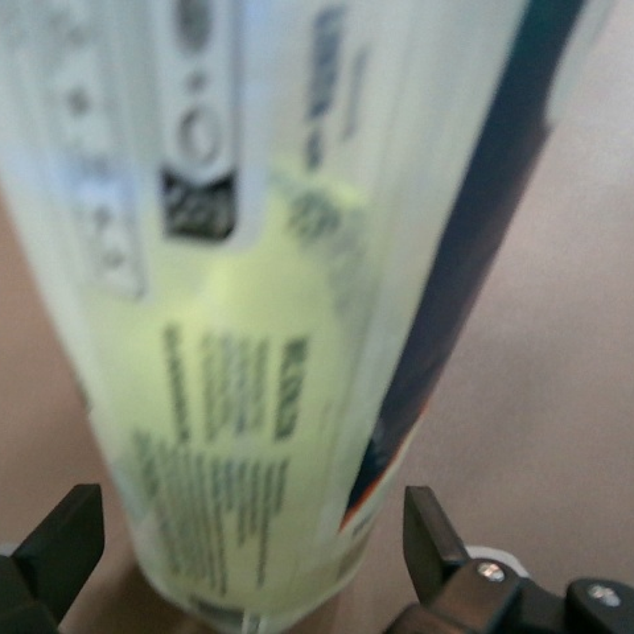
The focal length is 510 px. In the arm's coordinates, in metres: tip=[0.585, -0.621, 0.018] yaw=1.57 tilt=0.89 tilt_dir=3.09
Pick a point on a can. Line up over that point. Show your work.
Can: pixel (255, 304)
Where the gripper would land: (252, 542)
Error right in the picture ≈ 0.000 m
Error up in the picture ≈ -0.034 m (measured parallel to the ground, though from here the point appears above the landing spot)
Picture right, in the arm's axes = (cos(yaw), sin(yaw)) = (cos(1.57), sin(1.57)) = (0.001, 1.000)
Picture up, in the arm's axes = (-sin(yaw), cos(yaw)) = (-1.000, 0.001)
Move = error right * picture right + error up * picture up = 0.000 * (0.001, 1.000) + (-0.034) * (-1.000, 0.001) = (0.034, 0.000) m
Target = tip + move = (0.585, -0.621) + (0.034, 0.000) = (0.619, -0.621) m
Distance to move = sqrt(0.034^2 + 0.000^2) = 0.034 m
Already lined up (within 0.02 m)? 0.034 >= 0.02, so no
